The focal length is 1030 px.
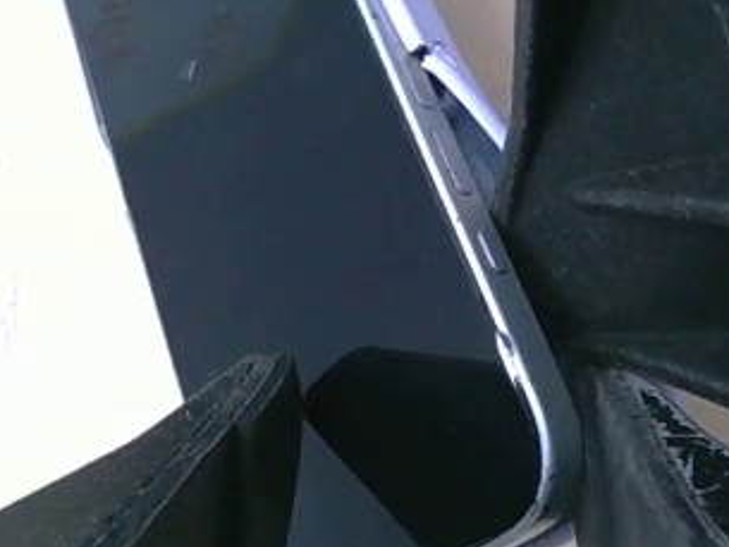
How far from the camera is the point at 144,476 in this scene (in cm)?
10.0

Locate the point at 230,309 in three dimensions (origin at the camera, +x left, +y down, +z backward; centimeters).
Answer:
(2.1, 0.6, -17.0)

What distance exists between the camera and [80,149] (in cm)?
26.8

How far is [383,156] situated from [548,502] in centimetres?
5.2

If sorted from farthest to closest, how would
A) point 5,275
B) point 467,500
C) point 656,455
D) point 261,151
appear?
point 5,275 > point 261,151 > point 467,500 > point 656,455

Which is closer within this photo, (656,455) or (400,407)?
(656,455)

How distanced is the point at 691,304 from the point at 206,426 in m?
0.06

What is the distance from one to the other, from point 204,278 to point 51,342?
111 millimetres

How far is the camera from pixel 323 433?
0.15 m

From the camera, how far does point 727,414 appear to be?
18.4cm

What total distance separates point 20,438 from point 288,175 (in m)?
0.15

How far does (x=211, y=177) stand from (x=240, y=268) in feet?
0.06

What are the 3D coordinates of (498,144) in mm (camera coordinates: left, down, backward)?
(-19, -18, -139)

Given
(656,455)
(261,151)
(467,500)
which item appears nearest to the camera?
(656,455)

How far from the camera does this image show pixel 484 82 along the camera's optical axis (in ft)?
0.69

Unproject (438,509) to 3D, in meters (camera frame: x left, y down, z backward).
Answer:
(-0.010, 0.031, -0.137)

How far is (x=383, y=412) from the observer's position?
14.4 cm

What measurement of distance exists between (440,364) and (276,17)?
0.205ft

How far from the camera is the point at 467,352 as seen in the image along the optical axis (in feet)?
0.44

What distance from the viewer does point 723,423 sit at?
0.607 ft

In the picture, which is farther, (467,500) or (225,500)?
(467,500)

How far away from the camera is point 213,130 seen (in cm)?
17.3

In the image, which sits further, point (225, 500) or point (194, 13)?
point (194, 13)
